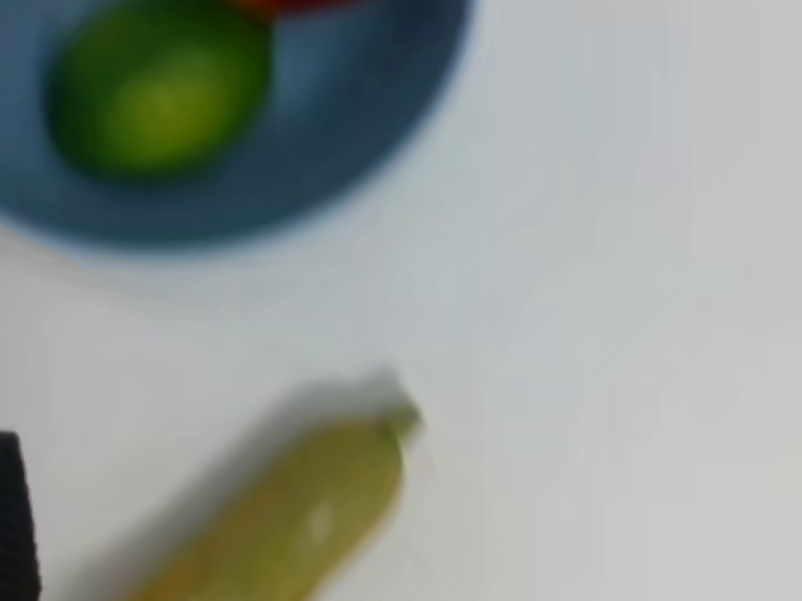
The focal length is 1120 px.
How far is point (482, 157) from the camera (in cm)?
45.6
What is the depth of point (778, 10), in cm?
47.7
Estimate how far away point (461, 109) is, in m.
0.46
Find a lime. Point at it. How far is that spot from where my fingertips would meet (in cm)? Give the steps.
Where the fingertips would meet: at (482, 513), depth ≈ 12.0 cm
Lime: at (157, 85), depth ≈ 39.1 cm
Forward = object depth - fingertip depth = 39.1 - 12.0 = 27.1 cm
Right of the fingertips ≈ -10.7 cm
Down from the fingertips ≈ -8.1 cm
Straight-line distance = √(forward² + right² + down²) = √(27.1² + (-10.7)² + (-8.1)²) = 30.2 cm
